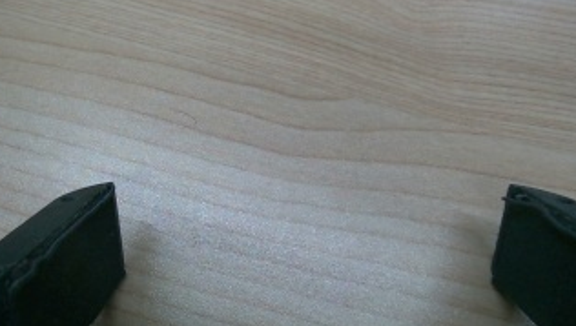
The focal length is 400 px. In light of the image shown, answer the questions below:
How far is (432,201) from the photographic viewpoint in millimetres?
106

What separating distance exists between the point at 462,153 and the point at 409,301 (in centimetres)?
4.4

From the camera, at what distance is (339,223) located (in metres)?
0.10

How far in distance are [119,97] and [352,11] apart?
7.9 cm

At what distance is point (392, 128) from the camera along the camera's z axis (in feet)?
0.38

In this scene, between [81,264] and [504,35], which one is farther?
[504,35]

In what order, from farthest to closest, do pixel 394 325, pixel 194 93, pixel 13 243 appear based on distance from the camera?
pixel 194 93 > pixel 394 325 > pixel 13 243

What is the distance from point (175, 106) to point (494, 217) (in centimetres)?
9.3

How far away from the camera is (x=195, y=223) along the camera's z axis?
0.332 ft

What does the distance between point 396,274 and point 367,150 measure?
0.03 m

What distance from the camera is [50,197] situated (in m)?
0.10

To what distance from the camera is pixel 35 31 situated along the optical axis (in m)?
0.12

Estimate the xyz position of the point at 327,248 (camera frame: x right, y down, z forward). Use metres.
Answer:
(0.010, 0.022, 0.100)

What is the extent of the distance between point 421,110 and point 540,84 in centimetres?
3.8

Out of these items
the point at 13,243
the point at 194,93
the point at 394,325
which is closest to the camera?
the point at 13,243

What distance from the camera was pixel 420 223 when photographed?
103mm

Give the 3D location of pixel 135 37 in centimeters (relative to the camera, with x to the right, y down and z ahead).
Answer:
(-4.9, -4.0, 12.5)

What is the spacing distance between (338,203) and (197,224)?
37 millimetres

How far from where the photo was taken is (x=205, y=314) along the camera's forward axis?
9.2cm

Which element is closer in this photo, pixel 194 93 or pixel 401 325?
pixel 401 325

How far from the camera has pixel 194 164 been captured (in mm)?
108

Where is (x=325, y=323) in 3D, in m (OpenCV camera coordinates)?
(0.009, 0.038, 0.092)

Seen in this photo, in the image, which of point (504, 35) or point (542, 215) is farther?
point (504, 35)
